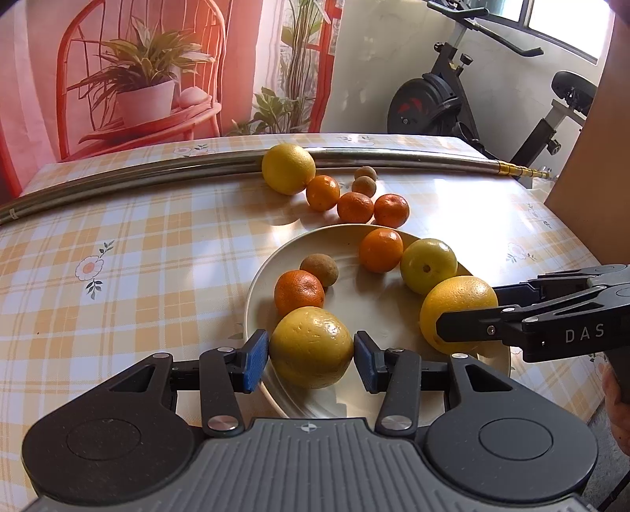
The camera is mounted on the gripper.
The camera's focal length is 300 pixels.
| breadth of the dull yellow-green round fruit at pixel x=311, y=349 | 0.04 meters. |
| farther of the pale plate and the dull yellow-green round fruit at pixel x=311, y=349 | The pale plate. |
